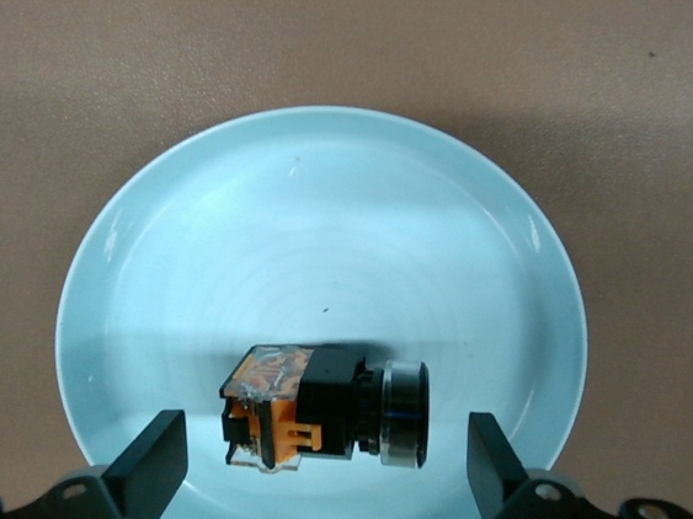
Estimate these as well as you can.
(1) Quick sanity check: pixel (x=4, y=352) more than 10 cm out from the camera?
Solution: Yes
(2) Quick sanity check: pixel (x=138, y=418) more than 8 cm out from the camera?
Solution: Yes
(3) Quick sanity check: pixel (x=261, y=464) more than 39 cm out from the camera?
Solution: No
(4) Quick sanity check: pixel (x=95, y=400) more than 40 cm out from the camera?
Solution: No
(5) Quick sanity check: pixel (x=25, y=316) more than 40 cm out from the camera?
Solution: No
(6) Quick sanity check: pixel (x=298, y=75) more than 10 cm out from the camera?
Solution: Yes
